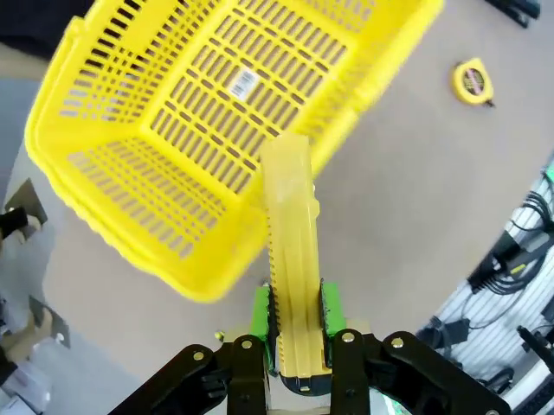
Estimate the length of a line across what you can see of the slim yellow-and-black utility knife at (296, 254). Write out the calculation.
True span ≈ 2.1 cm
Edges: (270, 257), (318, 253)
Span in the image = √((318 − 270)² + (257 − 253)²) = 48 px
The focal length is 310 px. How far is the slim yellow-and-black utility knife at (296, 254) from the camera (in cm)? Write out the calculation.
Distance from the camera = focal length × true span / span in the image = 310 × 2.1 / 48 = 13.6 cm
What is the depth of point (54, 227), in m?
1.495
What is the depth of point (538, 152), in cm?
37.3
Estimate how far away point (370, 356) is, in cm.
9.4
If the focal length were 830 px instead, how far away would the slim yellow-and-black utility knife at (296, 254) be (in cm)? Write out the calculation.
Distance from the camera = focal length × true span / span in the image = 830 × 2.1 / 48 = 36.3 cm
